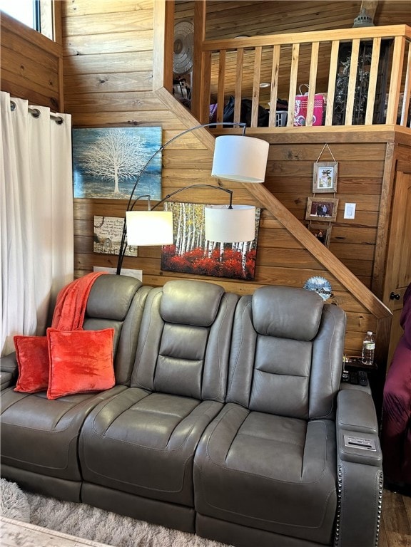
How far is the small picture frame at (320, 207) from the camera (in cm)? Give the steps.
Opposite edges: (306, 209), (337, 209)
Actual size: about 26.0 cm
Size in the image = 337 - 306 = 31 px
Focal length: about 400 px
Depth = focal length * actual size / size in the image = 400 * 26.0 / 31 = 335.5 cm
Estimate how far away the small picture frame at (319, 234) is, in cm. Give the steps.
Opposite edges: (306, 225), (332, 225)
Actual size: about 21.8 cm
Size in the image = 332 - 306 = 26 px
Depth = focal length * actual size / size in the image = 400 * 21.8 / 26 = 335.4 cm
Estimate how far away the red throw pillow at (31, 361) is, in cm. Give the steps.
Opposite edges: (30, 336), (31, 393)
Actual size: about 34.7 cm
Size in the image = sqrt((31 - 30)^2 + (393 - 336)^2) = 57 px
Depth = focal length * actual size / size in the image = 400 * 34.7 / 57 = 243.5 cm
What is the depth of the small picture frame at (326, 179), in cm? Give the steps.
Opposite edges: (325, 161), (325, 193)
Actual size: about 25.6 cm
Size in the image = 193 - 161 = 32 px
Depth = focal length * actual size / size in the image = 400 * 25.6 / 32 = 320.0 cm
